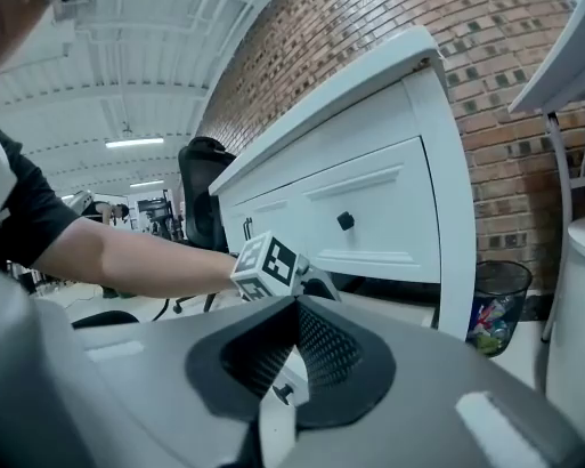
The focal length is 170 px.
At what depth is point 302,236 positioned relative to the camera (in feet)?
1.43

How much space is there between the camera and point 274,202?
49.4cm

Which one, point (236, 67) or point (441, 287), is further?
point (236, 67)

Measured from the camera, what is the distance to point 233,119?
156.7cm

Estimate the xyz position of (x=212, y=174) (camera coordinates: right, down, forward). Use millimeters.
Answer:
(-534, -388, 1041)

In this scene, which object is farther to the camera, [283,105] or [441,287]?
[283,105]

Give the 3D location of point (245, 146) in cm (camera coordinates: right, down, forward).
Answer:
(-45.1, -82.2, 148.0)

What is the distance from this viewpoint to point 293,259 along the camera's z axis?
0.853 ft

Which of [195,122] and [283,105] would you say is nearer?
[283,105]

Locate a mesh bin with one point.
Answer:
[497, 306]

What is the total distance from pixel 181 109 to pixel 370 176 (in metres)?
3.88

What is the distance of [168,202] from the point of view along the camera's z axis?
162.02 inches

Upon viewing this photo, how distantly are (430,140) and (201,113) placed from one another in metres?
3.51

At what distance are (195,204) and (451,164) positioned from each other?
1150 mm

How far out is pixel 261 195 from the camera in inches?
21.34

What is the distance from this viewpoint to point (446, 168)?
170 mm

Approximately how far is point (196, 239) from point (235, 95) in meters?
1.56

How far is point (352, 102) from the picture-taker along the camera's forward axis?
234mm
